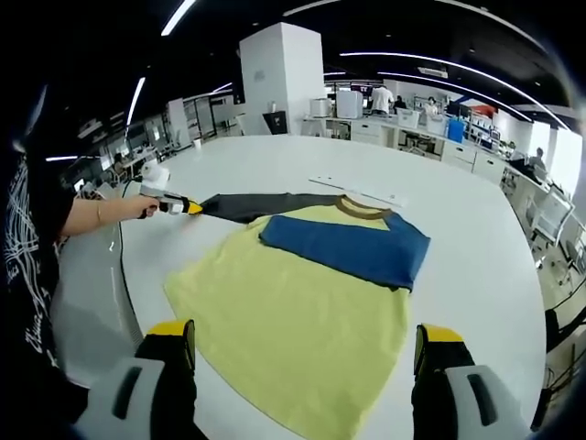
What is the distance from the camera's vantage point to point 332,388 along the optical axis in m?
0.161

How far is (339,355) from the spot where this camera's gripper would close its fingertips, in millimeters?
114

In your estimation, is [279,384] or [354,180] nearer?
[279,384]

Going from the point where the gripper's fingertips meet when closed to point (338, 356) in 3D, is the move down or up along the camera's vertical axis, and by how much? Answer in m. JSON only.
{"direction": "down", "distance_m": 0.088}

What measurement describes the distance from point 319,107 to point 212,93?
4.958 m

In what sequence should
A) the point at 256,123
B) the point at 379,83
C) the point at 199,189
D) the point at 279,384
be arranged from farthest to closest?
the point at 379,83
the point at 256,123
the point at 199,189
the point at 279,384

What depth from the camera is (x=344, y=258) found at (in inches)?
12.22

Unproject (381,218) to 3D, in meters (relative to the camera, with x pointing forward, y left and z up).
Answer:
(0.393, -0.171, 0.034)

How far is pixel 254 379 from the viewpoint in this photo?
0.172 m

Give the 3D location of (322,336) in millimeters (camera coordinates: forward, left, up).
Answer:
(214, -25, -127)

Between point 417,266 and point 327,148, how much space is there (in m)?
0.771

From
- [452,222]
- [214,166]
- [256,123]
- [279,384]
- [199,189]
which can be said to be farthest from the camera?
[256,123]

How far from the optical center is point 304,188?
53.3 cm

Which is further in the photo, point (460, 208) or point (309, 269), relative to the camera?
point (460, 208)

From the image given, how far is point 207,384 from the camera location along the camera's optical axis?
0.526 feet

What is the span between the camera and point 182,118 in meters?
4.457

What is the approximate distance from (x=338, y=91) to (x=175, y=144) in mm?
5390

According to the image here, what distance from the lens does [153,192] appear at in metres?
0.327

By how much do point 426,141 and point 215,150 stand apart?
4.229 metres

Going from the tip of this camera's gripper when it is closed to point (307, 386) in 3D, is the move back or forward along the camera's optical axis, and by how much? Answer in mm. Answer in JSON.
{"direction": "forward", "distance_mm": 37}

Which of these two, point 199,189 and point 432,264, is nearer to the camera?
point 432,264

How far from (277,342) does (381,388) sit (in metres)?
0.138

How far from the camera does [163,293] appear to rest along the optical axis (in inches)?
10.58

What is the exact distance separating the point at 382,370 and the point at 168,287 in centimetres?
35.9

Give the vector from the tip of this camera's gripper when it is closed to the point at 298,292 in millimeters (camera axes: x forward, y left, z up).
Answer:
(142, 16, -29)

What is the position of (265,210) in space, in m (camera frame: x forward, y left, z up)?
(0.450, 0.087, 0.057)

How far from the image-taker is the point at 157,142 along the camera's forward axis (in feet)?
14.464
